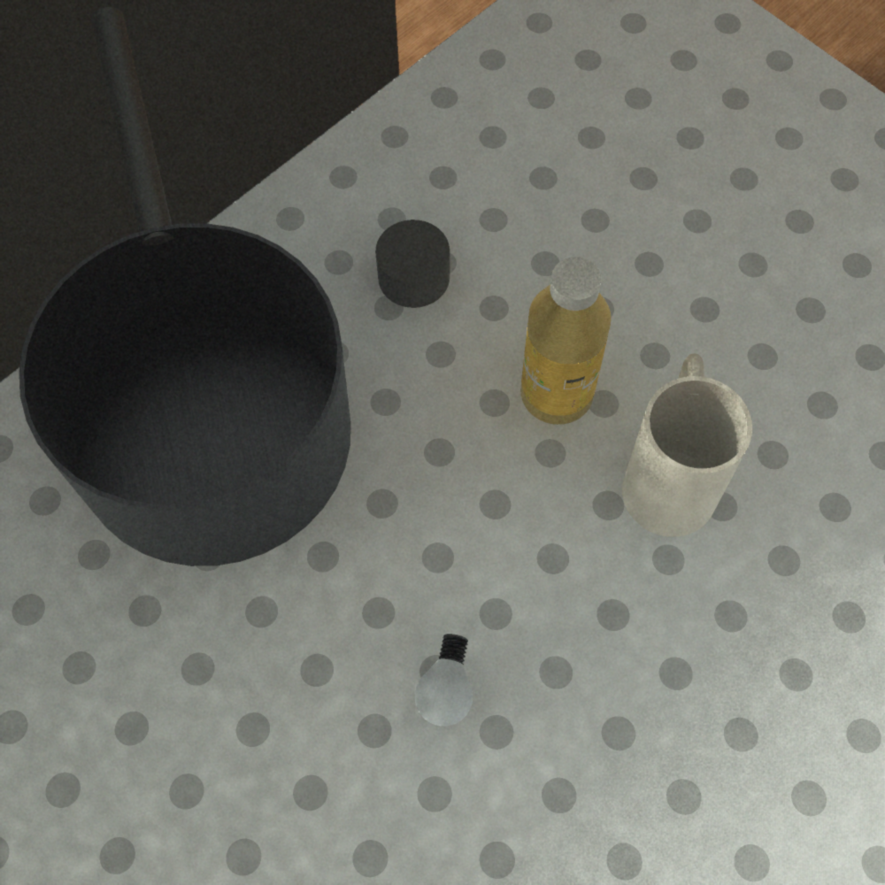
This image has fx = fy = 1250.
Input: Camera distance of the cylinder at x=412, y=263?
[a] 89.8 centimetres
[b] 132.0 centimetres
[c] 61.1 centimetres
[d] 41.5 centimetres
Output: a
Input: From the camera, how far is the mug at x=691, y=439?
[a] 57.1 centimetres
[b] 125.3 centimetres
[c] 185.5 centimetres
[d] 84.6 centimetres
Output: d
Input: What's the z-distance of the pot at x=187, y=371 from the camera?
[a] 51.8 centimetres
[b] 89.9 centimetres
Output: b
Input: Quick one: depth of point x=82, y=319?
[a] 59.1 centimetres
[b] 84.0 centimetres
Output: b
